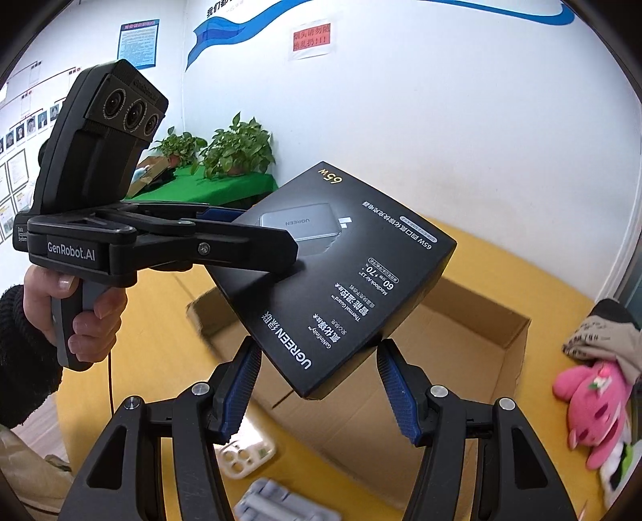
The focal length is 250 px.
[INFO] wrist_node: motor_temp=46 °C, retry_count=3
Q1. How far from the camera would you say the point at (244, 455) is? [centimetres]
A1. ~23.1 centimeters

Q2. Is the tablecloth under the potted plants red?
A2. No, it's green.

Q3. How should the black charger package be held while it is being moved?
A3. Grip it firmly on opposite sides without squeezing hard enough to crush the packaging.

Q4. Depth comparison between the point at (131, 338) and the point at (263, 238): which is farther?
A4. the point at (131, 338)

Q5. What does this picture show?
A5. A black gripper holds a dark 65W package over an open cardboard box on a yellow table, while a person's hand holds another black gripper device on the left.

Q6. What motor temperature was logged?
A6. 46 °C

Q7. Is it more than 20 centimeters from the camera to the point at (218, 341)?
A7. yes

